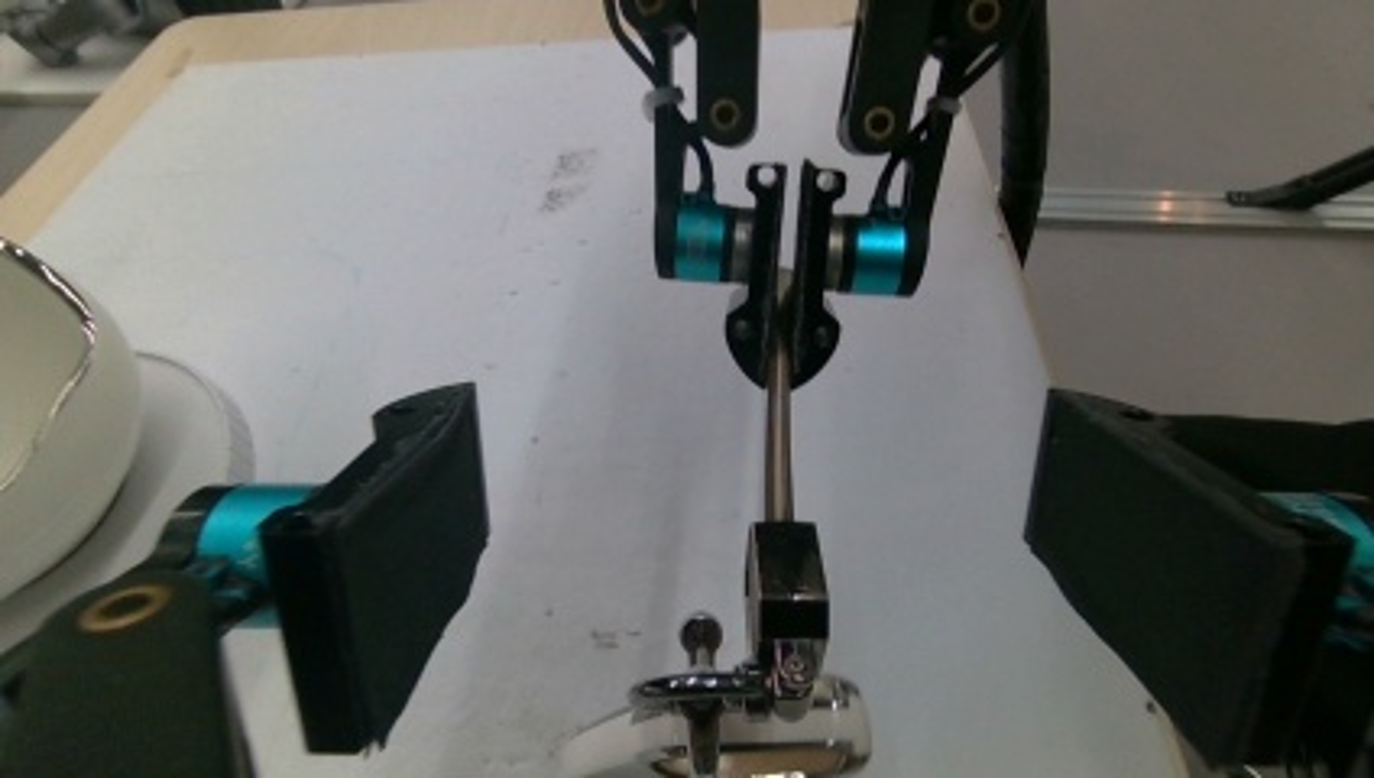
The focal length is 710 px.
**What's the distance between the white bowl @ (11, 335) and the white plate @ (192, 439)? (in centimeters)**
approx. 6.5cm

